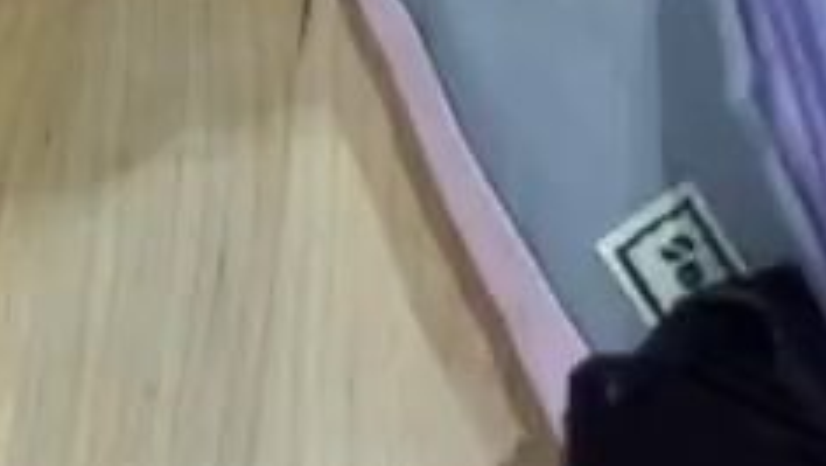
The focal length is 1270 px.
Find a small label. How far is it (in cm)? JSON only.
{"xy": [670, 254], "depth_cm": 20.0}
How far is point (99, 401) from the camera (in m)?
0.25
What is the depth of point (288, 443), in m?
0.25
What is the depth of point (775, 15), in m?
0.19
